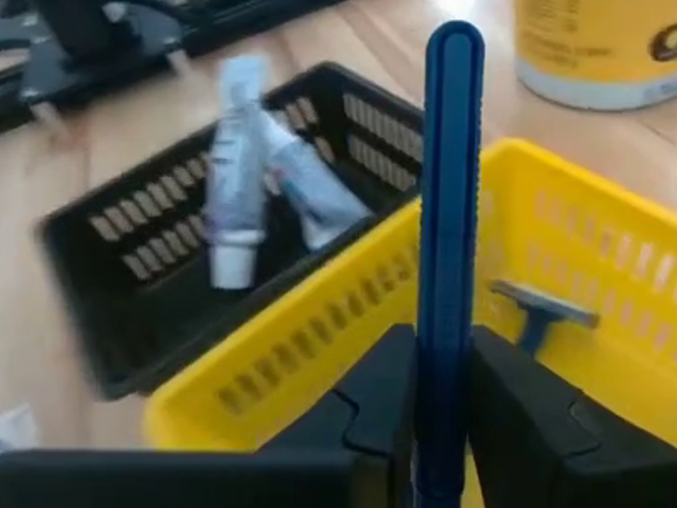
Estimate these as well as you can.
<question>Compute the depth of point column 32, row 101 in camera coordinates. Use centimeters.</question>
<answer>41.8</answer>
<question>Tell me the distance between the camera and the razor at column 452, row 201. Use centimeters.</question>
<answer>9.1</answer>
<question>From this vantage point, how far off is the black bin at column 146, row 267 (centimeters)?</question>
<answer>26.8</answer>
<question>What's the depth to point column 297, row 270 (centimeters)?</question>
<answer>18.2</answer>
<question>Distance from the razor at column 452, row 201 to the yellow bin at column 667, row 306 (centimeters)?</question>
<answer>11.4</answer>
